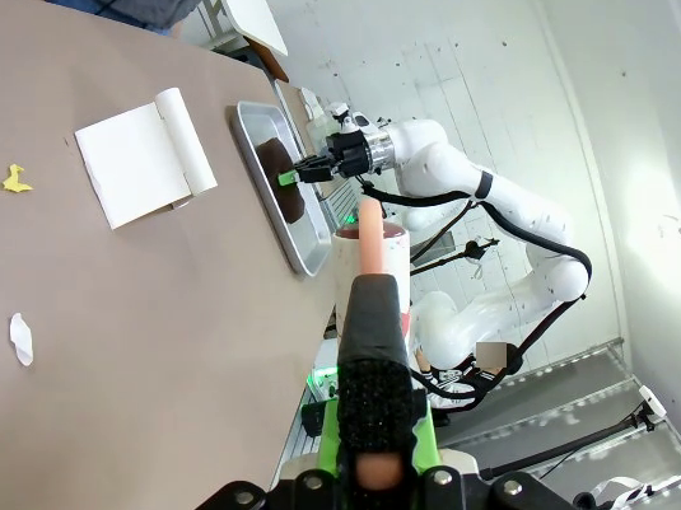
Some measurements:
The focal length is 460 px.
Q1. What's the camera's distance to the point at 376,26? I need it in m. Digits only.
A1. 3.46

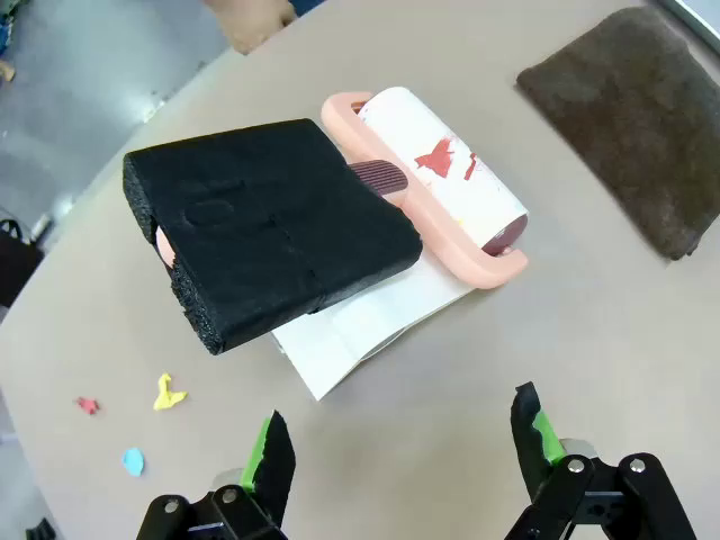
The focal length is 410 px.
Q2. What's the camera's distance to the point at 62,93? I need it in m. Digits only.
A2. 0.89

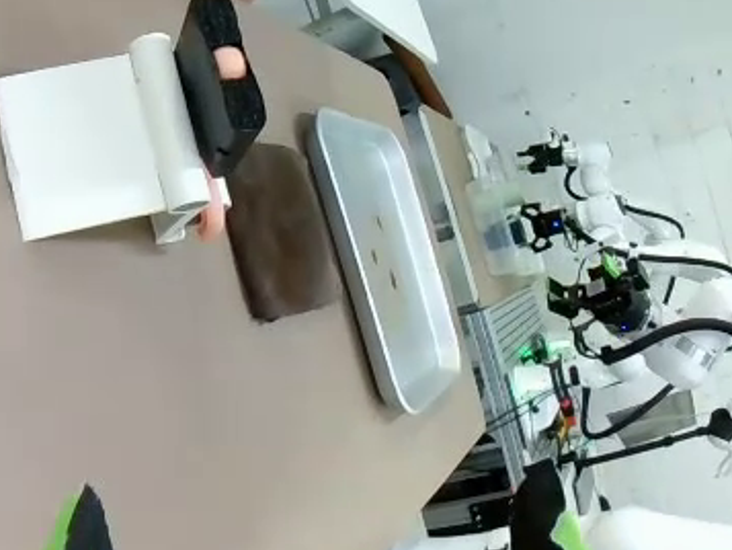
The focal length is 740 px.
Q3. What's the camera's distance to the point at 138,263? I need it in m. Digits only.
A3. 0.48

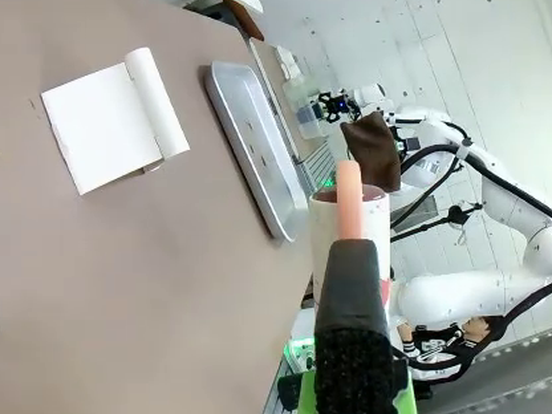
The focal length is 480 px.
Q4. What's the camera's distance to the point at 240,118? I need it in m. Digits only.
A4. 0.93

